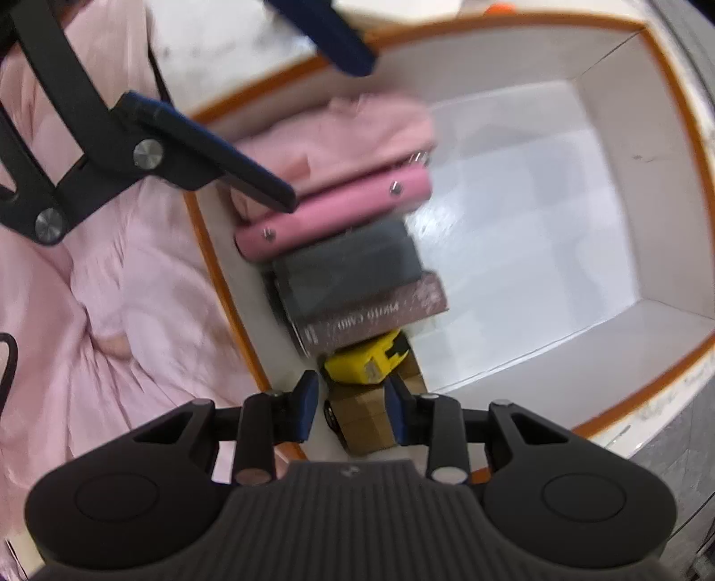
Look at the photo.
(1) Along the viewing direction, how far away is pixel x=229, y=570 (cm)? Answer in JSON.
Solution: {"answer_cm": 3.2}
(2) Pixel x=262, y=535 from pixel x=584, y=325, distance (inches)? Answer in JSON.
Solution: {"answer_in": 11.1}
